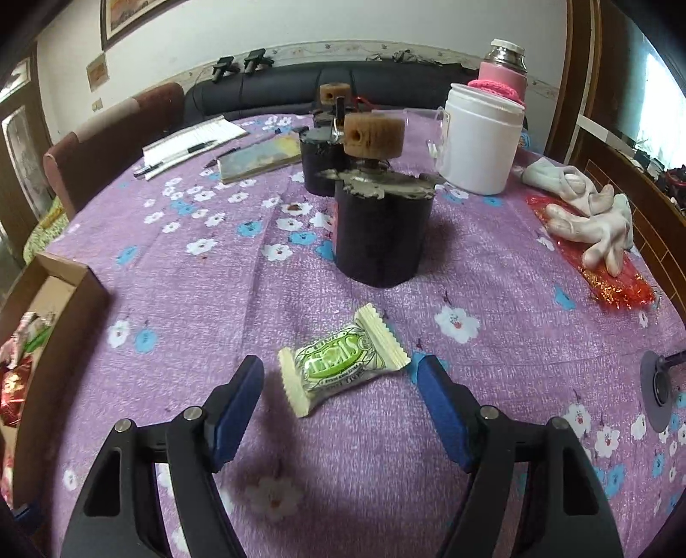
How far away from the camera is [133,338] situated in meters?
0.134

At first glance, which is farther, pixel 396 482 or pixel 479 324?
pixel 479 324

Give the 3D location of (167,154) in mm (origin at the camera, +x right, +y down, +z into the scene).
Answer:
(-303, -233, 342)

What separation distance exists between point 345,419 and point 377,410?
1.5cm

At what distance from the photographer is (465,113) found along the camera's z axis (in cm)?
18.2

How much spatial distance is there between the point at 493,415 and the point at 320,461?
0.244 ft

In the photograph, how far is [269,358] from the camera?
0.129m

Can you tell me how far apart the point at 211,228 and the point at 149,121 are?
1.486m

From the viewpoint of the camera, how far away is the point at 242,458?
97 millimetres

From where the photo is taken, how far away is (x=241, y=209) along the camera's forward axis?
219mm

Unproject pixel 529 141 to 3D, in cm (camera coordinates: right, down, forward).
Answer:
(70.2, -54.9, 68.3)

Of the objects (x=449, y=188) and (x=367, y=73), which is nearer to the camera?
(x=449, y=188)

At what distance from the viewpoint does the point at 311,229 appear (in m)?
0.191

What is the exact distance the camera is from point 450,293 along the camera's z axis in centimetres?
15.2

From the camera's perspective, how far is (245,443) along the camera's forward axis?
102 millimetres

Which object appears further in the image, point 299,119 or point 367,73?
point 367,73

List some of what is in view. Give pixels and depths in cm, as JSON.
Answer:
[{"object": "purple floral tablecloth", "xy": [493, 275], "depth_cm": 15.6}]

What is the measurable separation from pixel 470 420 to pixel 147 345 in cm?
17.5
